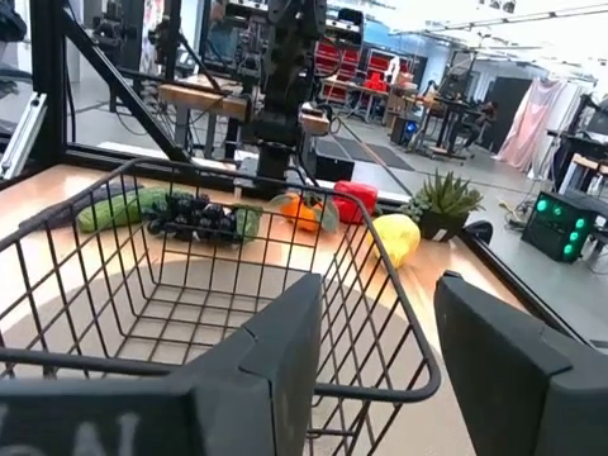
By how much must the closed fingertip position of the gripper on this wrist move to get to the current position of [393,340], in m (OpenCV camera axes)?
(0.072, 0.098, 0.309)

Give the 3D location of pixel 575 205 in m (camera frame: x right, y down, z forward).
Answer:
(2.361, -0.193, 3.323)

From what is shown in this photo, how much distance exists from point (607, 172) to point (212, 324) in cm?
389.2

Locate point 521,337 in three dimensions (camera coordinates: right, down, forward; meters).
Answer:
(0.038, 0.019, 0.068)

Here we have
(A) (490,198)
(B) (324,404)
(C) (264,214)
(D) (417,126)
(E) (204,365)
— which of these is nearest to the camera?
(E) (204,365)

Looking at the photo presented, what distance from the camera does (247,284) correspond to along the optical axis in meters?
0.468

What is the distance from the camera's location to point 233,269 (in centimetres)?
49.5

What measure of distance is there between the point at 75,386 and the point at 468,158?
5.961 meters

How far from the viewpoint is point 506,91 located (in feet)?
16.777

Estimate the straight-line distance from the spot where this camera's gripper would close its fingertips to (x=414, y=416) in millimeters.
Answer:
262

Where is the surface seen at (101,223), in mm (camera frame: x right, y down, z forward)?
(-238, -5, 509)

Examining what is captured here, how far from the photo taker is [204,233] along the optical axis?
525mm

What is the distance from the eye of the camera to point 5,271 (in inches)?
16.19

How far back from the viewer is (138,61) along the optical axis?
258.9 centimetres

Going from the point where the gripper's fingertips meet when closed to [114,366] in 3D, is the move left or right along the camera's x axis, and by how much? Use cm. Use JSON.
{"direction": "left", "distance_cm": 9.5}

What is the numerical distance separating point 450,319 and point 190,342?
0.995 ft

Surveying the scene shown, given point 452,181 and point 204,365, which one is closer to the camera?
point 204,365

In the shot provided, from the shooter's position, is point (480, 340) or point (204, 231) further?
point (204, 231)

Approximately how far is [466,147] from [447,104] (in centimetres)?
64.2

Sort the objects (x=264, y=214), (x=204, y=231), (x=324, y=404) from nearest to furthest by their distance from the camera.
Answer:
(x=324, y=404) < (x=204, y=231) < (x=264, y=214)

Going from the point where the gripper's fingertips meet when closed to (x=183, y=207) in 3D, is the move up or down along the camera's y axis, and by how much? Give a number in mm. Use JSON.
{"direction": "up", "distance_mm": 44}

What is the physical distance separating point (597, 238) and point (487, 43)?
9.938ft

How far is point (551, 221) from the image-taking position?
3.519 m

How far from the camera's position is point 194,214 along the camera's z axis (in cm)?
52.0

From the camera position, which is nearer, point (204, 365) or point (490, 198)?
point (204, 365)

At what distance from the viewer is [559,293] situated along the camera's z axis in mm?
2806

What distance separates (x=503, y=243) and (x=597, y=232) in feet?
2.810
